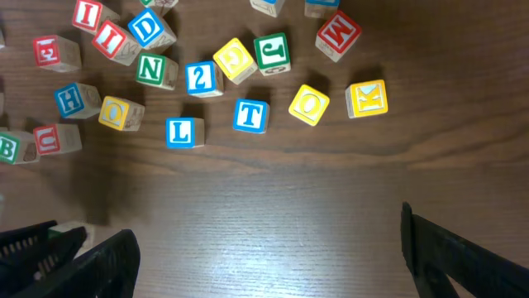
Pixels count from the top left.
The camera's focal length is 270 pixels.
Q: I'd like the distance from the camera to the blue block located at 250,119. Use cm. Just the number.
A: 26
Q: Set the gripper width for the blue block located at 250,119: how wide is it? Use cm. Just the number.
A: 3
